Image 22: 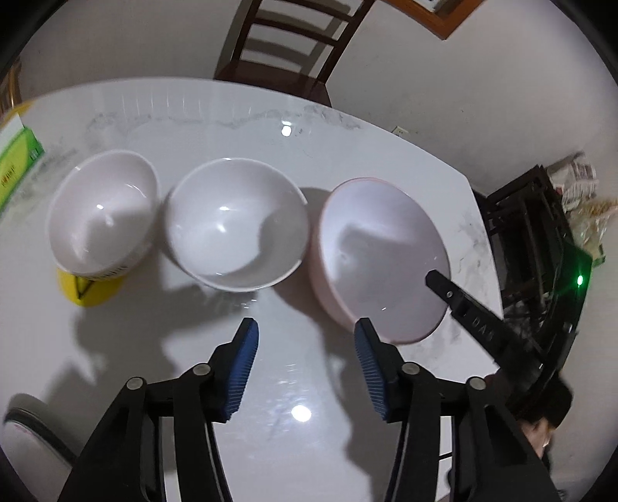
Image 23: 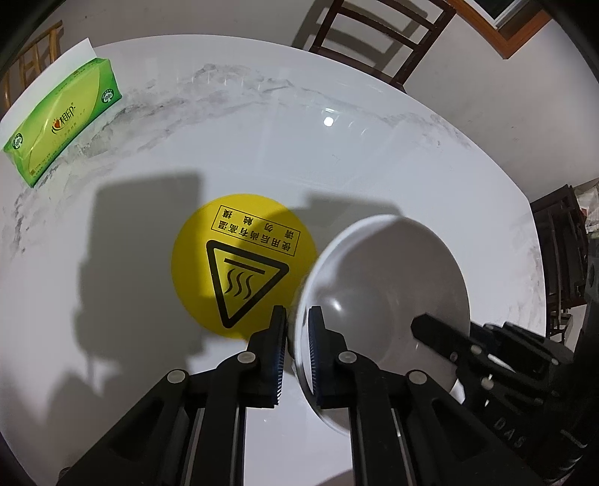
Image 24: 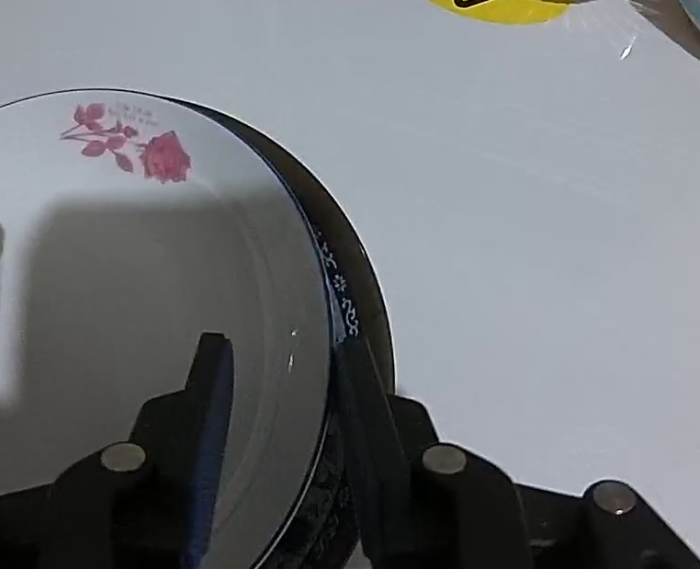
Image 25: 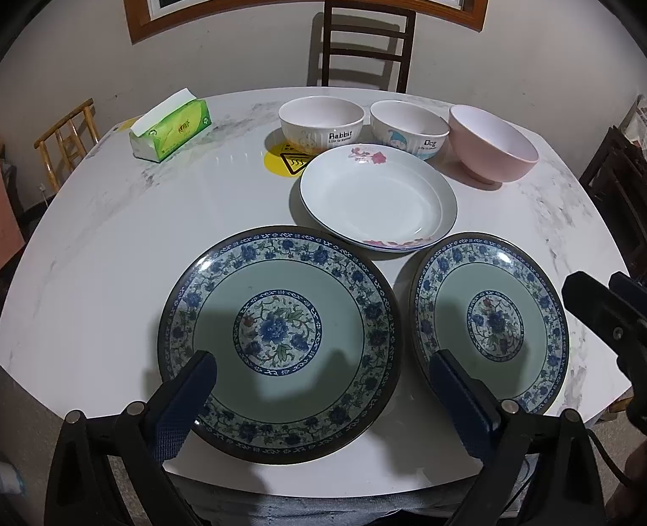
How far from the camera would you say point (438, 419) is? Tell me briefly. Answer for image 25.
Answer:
Measured from the camera, point (438, 419) is 16.6 cm away.
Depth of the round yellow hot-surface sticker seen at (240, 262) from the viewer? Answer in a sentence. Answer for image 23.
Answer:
The camera sees the round yellow hot-surface sticker seen at (240, 262) at a depth of 14.5 cm.
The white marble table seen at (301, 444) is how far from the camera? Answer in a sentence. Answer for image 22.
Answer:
The camera is separated from the white marble table seen at (301, 444) by 18.5 cm.
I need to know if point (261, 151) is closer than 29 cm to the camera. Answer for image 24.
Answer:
Yes.
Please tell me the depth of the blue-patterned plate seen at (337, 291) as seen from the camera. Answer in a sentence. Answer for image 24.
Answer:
Along the camera's viewing axis, the blue-patterned plate seen at (337, 291) is 13.4 cm out.
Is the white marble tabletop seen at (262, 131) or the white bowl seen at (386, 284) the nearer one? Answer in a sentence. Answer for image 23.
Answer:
Checking the white marble tabletop seen at (262, 131) against the white bowl seen at (386, 284), the one with less depth is the white bowl.
